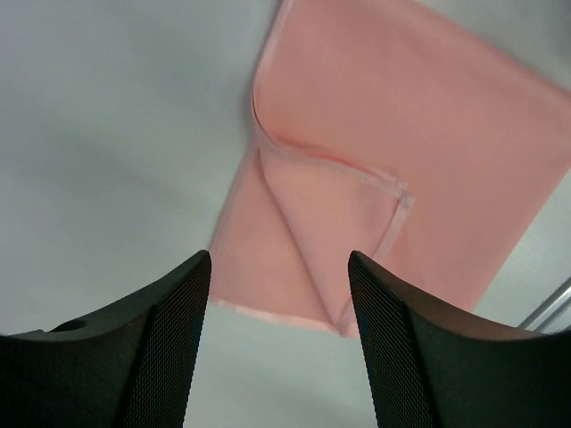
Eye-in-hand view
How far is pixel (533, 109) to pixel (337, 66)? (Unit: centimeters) 14.9 cm
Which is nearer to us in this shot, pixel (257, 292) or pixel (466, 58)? pixel (466, 58)
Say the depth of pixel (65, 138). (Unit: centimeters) 22.2 cm
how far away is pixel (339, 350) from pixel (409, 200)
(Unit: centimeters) 15.6 cm
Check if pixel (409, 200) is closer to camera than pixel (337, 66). nope
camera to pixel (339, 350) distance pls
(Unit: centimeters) 32.5 cm
